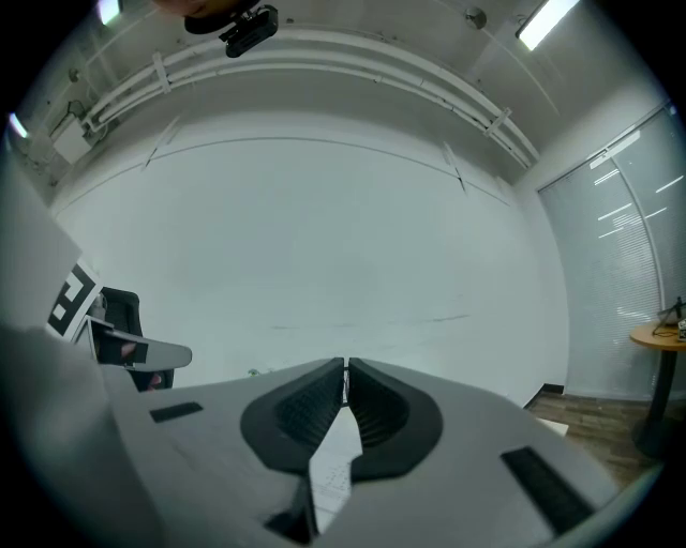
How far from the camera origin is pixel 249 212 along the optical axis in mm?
668

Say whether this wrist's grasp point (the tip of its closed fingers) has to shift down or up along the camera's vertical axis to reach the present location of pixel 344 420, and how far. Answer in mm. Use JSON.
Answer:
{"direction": "down", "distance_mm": 506}

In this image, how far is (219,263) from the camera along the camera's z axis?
0.593m

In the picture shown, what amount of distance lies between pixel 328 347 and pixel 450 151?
6.356ft

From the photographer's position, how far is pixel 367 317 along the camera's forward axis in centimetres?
67.4

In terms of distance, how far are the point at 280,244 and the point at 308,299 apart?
267 mm

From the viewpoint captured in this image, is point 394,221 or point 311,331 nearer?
point 311,331

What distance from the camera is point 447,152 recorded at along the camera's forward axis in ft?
3.868

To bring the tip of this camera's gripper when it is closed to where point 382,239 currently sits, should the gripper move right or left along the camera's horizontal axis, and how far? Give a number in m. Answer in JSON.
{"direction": "right", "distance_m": 0.188}

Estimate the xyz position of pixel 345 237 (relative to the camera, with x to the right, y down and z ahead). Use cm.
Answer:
(0.2, -18.4, 73.7)

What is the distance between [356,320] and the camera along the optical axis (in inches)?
26.06

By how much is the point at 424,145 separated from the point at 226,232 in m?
1.701

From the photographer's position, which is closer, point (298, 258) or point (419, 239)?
point (298, 258)

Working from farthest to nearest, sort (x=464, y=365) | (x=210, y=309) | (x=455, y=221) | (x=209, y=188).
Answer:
(x=455, y=221) > (x=464, y=365) > (x=209, y=188) > (x=210, y=309)

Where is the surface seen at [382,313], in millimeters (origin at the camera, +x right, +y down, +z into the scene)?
(161, 160, 692)

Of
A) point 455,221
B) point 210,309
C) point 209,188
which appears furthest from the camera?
point 455,221

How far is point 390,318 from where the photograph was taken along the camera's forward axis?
2.280 feet

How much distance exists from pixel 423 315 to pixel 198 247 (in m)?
1.107

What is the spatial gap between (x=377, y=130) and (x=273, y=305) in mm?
1511

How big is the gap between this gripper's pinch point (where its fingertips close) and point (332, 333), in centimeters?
55.5

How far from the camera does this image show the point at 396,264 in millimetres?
759

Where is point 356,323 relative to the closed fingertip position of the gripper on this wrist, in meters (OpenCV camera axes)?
(0.053, 0.144, 0.552)

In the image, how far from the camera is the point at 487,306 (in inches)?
33.16

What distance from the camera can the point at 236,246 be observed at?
62.4 centimetres

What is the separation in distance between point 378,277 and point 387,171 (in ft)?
2.299

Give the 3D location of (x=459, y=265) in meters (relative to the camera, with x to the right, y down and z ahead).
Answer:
(0.681, -0.065, 0.852)

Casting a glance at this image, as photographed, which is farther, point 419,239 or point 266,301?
point 419,239
